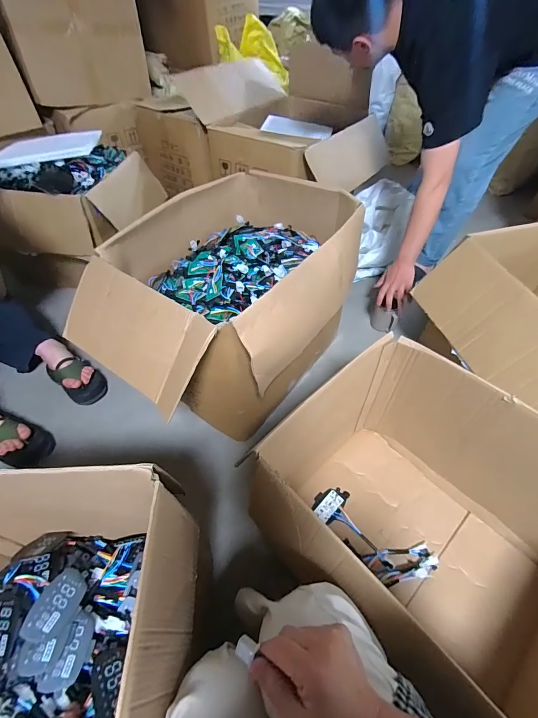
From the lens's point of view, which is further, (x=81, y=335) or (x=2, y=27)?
(x=2, y=27)

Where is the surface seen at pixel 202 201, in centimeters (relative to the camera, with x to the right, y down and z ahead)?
(-20.0, -47.2, 101.9)

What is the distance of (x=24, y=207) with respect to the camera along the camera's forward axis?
3.582 ft

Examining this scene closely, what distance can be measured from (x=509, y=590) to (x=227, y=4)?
8.530ft

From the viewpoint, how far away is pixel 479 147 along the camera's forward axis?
42.01 inches

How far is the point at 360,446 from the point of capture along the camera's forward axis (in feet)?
3.23

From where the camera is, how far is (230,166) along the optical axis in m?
1.36

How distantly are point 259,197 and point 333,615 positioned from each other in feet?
3.66

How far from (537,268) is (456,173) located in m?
0.41

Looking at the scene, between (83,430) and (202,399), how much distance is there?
0.43m

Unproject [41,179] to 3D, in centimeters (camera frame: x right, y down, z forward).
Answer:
(-77.1, -61.1, 115.1)

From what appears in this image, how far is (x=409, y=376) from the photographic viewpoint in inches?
31.26

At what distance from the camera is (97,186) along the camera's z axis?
118.3 centimetres

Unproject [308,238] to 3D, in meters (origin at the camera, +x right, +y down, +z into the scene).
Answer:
(0.125, -0.382, 1.071)

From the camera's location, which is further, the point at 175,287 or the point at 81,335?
the point at 175,287

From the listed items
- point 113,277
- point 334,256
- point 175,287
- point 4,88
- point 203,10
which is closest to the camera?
point 113,277

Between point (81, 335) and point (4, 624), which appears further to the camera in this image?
point (81, 335)

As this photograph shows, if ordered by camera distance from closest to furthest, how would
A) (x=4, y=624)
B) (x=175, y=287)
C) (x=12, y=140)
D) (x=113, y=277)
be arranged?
(x=4, y=624)
(x=113, y=277)
(x=175, y=287)
(x=12, y=140)

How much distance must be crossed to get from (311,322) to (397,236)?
83.6 centimetres

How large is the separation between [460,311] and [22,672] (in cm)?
111.7

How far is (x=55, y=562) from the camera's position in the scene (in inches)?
24.82

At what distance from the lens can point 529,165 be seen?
5.571 feet

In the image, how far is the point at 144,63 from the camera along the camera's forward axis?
151.4cm
